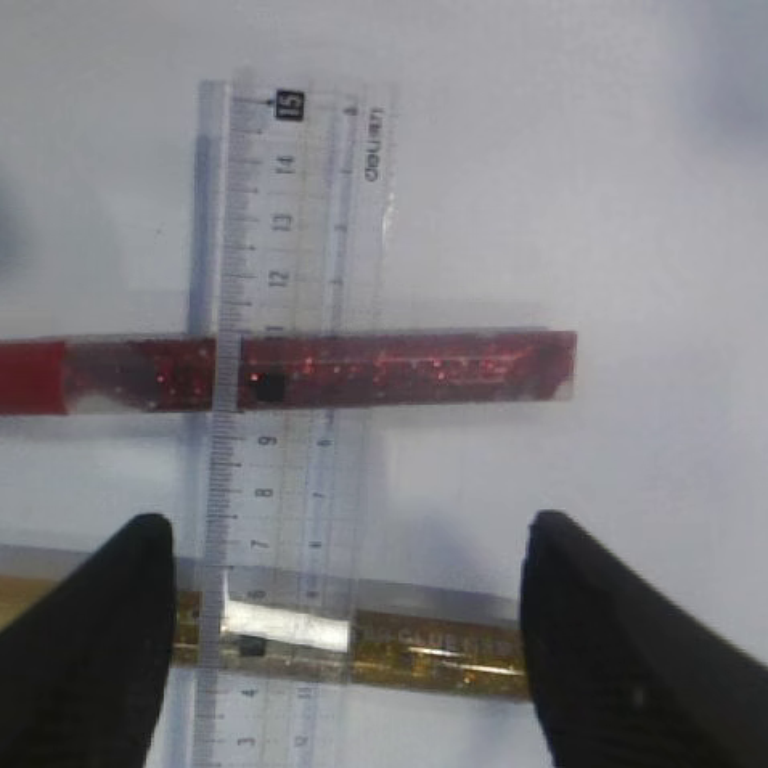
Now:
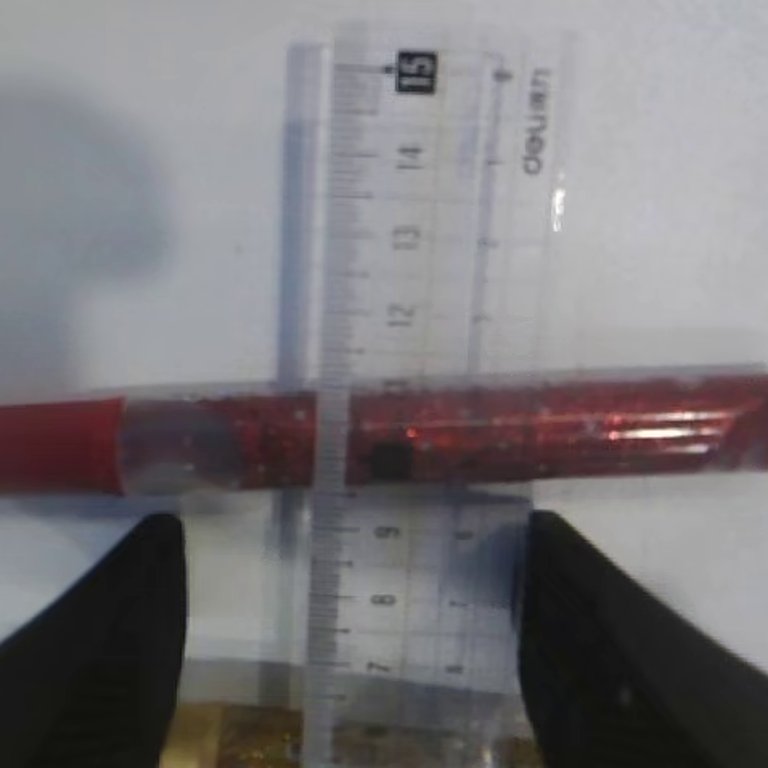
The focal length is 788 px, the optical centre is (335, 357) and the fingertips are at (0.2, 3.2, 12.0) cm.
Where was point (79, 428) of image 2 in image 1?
[32, 360]
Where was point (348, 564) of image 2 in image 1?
[237, 465]
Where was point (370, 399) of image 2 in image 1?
[255, 341]
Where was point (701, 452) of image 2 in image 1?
[493, 385]
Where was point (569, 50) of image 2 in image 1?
[395, 95]
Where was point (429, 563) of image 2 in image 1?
[298, 464]
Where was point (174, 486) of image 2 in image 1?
[105, 407]
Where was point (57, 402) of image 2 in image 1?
[12, 343]
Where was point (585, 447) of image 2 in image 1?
[411, 380]
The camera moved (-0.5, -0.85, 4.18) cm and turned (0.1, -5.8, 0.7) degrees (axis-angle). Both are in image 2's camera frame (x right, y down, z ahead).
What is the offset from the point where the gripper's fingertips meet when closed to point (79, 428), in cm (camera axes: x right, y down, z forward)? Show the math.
Same point in image 1: (32, 360)
Lens distortion: small
Without the rotation = (32, 360) rotated by (-0.1, 5.8, -0.7) degrees = (120, 364)
Shift in y = 364 - 428 = -64 px
Pixels from centre = 364 - 357 = 7 px
Depth = (focal length * move down - pixels from centre * move ahead) / shift = (788 * (-0.85) - 7 * 4.18) / (-64) = (-669.8 - 29.26) / (-64) = -699.06 / (-64) = 10.9 cm
Right of the camera = (x - centre x) * depth / focal length = (79 - 335) * 10.9 / 788 = -3.5 cm
Down from the camera = (y - centre y) * depth / focal length = (428 - 357) * 10.9 / 788 = 1.0 cm
Offset = (right, down, depth) - fingertips = (-3.5, 1.0, 10.9) - (0.2, 3.2, 12.0) = (-3.7, -2.2, -1.1) cm
Between the fingers? no
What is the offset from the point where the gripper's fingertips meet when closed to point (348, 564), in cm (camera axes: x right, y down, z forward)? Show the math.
Same point in image 1: (237, 465)
Lens distortion: small
Without the rotation = (237, 465) rotated by (-0.1, 5.8, -0.7) degrees = (319, 466)
Shift in y = 466 - 564 = -98 px
Pixels from centre = 466 - 357 = 109 px
Depth = (focal length * move down - pixels from centre * move ahead) / shift = (788 * (-0.85) - 109 * 4.18) / (-98) = (-669.8 - 455.62) / (-98) = -1125.42 / (-98) = 11.5 cm
Right of the camera = (x - centre x) * depth / focal length = (348 - 335) * 11.5 / 788 = 0.2 cm
Down from the camera = (y - centre y) * depth / focal length = (564 - 357) * 11.5 / 788 = 3.0 cm
Offset = (right, down, depth) - fingertips = (0.2, 3.0, 11.5) - (0.2, 3.2, 12.0) = (0.0, -0.2, -0.5) cm
Between the fingers? yes
